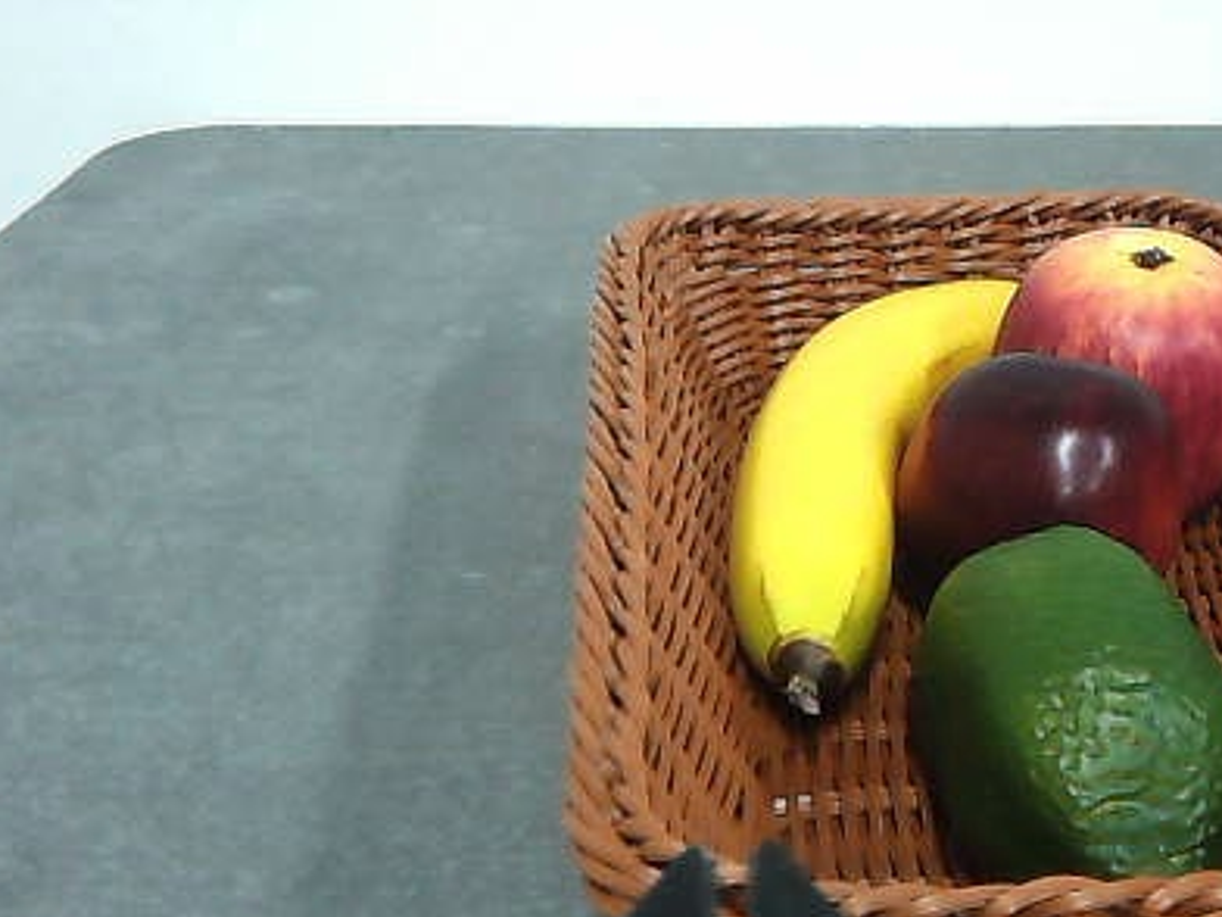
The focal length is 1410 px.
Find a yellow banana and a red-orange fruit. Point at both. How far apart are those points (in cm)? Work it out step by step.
Yellow banana: pixel (833, 466), depth ≈ 32.4 cm
Red-orange fruit: pixel (1148, 329), depth ≈ 33.6 cm
Gap in the image plane ≈ 8.2 cm
Depth gap = 33.6 - 32.4 = 1.2 cm
Straight-line distance = sqrt(gap in the image plane^2 + depth gap^2) = sqrt(8.2^2 + 1.2^2) = 8.3 cm
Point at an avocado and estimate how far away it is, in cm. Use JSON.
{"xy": [1086, 709], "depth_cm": 23.6}
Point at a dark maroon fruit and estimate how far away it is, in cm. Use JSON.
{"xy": [1039, 450], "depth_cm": 30.1}
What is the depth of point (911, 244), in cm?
42.9
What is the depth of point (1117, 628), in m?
0.246
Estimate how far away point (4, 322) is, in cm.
51.0
